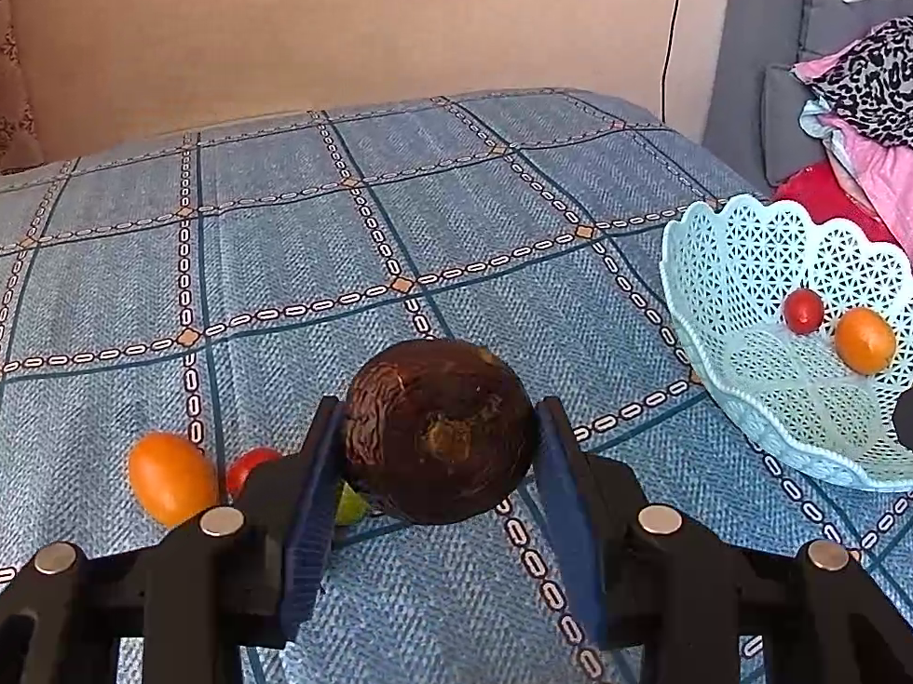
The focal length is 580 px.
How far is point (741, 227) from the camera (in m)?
0.319
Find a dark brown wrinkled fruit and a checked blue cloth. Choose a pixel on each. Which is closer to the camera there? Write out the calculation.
Dark brown wrinkled fruit: at (440, 422), depth ≈ 10.5 cm
Checked blue cloth: at (207, 284), depth ≈ 32.8 cm
Compare the depths: 10.5 < 32.8
Answer: dark brown wrinkled fruit
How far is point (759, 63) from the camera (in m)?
1.313
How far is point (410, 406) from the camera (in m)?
0.105
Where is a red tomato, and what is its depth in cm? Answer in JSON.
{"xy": [802, 309], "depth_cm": 28.9}
